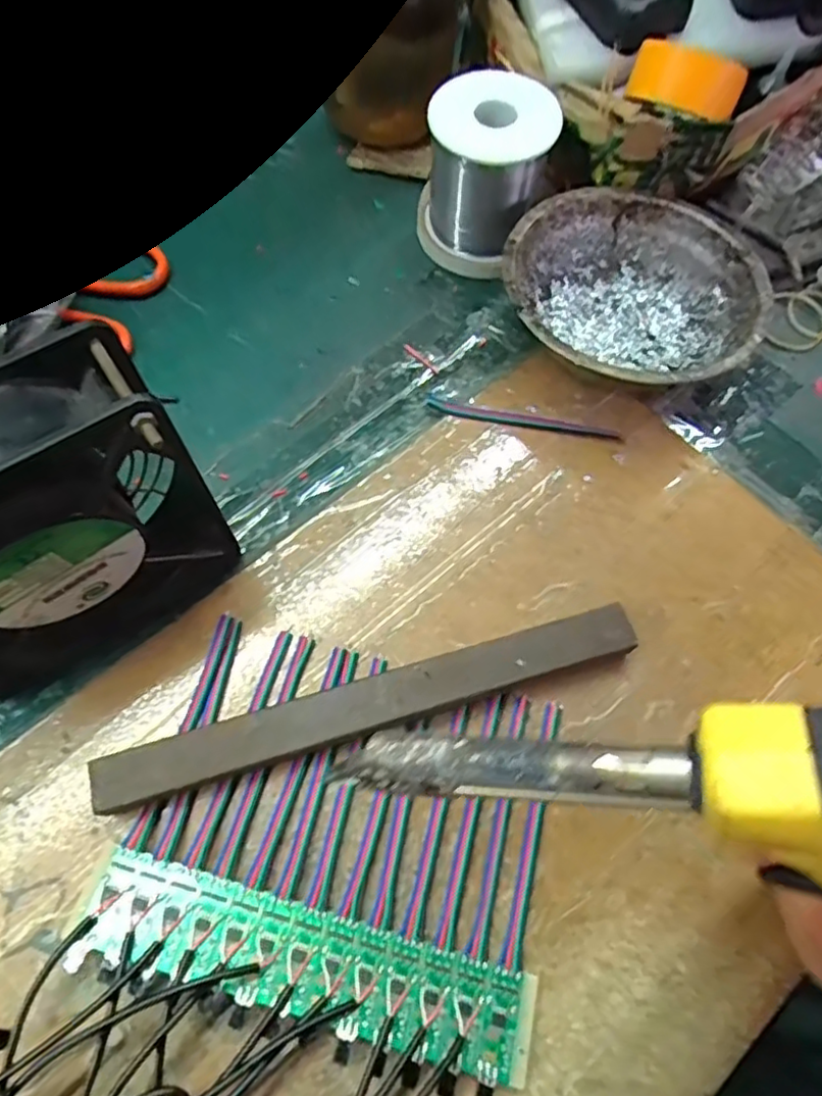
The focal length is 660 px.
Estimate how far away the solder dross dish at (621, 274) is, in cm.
33.6
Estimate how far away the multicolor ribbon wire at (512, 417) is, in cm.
32.9
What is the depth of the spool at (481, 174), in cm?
35.7
